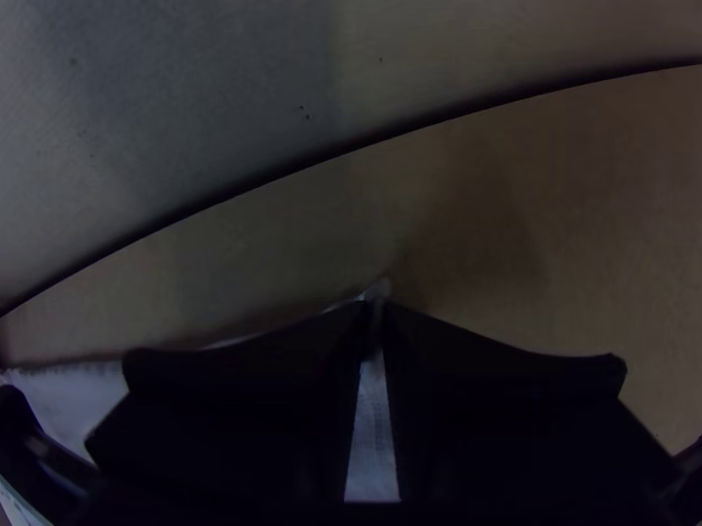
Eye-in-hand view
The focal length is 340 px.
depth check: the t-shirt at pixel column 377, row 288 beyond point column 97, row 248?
No.
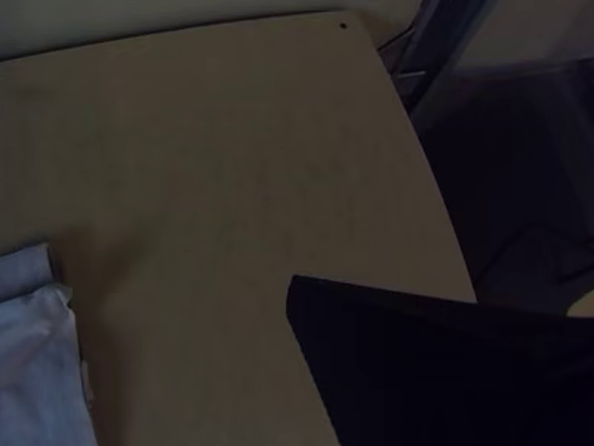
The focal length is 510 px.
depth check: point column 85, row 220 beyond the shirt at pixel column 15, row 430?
Yes.
